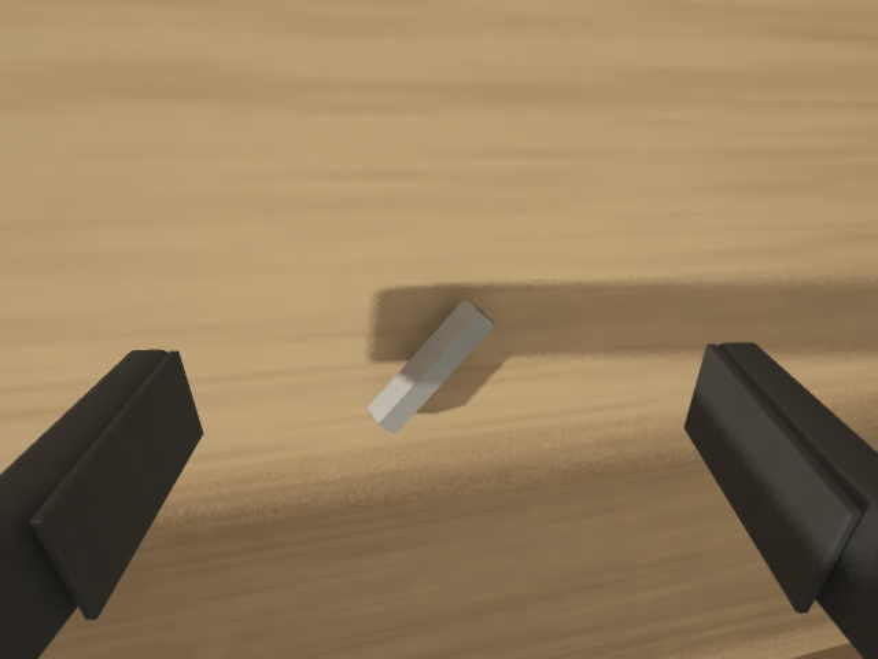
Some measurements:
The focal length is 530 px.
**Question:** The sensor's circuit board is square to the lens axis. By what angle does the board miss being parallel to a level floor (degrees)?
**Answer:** 28

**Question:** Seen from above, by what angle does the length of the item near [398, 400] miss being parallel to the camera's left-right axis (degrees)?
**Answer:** 47

